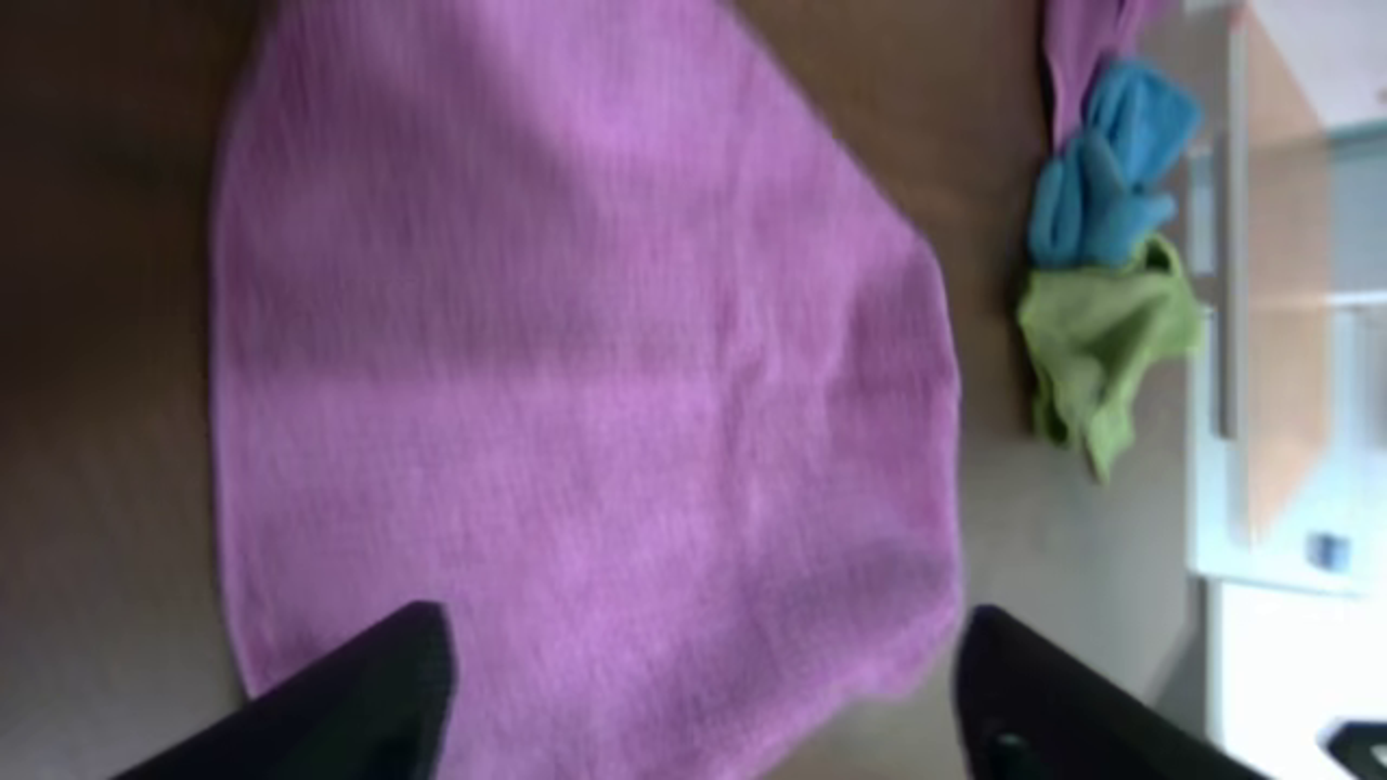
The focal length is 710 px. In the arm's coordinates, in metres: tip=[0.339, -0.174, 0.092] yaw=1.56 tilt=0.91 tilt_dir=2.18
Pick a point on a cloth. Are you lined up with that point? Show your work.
Cloth: at (586, 369)
Where the gripper would land if lowered straight down: (380, 534)
Offset right in the image ~ 0.056 m
Offset up in the image ~ 0.043 m
Image right, in the arm's axes = (cos(yaw), sin(yaw)) = (cos(1.56), sin(1.56)) = (0.011, 1.000)
Image up, in the arm's axes = (-sin(yaw), cos(yaw)) = (-1.000, 0.011)
Move = offset right * image right + offset up * image up = 0.056 * (0.011, 1.000) + 0.043 * (-1.000, 0.011) = (-0.042, 0.056) m
Target = tip + move = (0.339, -0.174) + (-0.042, 0.056) = (0.297, -0.118) m
Distance to move = sqrt((-0.042)**2 + 0.056**2) = 0.070 m
Lined up (within 0.02 m)? 0.070 >= 0.02, so no
